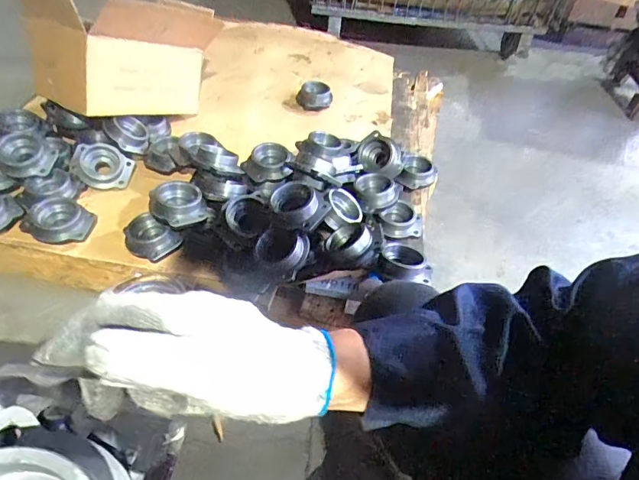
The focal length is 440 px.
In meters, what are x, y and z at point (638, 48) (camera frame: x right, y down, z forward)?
(1.356, -0.814, 1.851)

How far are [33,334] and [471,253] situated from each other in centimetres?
100.3

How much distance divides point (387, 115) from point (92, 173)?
0.84m

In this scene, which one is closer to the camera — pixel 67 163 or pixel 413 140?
pixel 67 163

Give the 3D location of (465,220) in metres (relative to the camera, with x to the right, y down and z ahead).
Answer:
(0.397, -0.053, 1.182)

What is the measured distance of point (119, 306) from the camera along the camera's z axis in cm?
22.4

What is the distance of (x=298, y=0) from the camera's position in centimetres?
211.7

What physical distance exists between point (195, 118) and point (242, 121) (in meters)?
0.17

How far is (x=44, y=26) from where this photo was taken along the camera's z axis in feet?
2.93

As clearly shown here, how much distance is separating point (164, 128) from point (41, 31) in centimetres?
31.6

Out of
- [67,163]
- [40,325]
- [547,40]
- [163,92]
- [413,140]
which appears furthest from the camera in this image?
[547,40]

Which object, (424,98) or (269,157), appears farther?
(424,98)

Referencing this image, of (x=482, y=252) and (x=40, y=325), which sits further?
(x=482, y=252)

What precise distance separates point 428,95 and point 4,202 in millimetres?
1287

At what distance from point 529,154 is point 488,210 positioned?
42.5 cm

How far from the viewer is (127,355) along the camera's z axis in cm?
19.6

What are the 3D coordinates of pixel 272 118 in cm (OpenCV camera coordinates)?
(-14.7, -37.8, 135.8)

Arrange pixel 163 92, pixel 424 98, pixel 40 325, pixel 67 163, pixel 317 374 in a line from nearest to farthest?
pixel 317 374 < pixel 40 325 < pixel 67 163 < pixel 163 92 < pixel 424 98

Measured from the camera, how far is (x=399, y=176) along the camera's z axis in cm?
101.7

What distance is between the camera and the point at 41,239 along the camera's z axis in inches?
33.06

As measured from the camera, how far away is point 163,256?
0.84 meters

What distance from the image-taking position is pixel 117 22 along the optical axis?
103.9 cm

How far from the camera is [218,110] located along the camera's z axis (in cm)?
135.1
